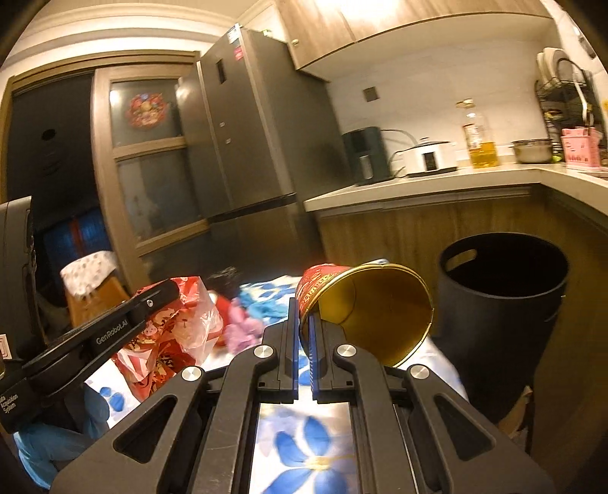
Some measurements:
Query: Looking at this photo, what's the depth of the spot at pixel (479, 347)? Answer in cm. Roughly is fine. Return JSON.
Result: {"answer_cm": 21}
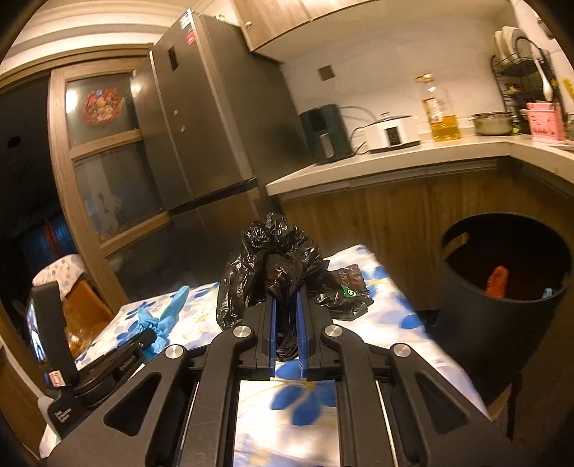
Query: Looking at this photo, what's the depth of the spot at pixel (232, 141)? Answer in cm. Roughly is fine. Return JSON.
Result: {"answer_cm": 79}
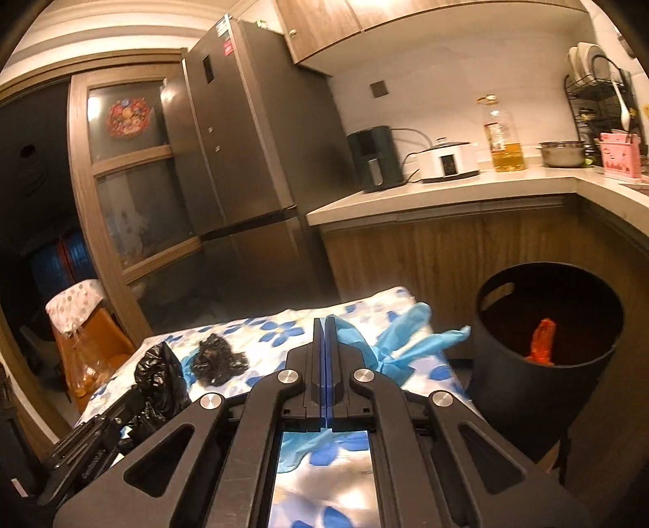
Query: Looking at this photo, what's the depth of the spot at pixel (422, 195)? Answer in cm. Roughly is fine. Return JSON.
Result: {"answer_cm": 72}
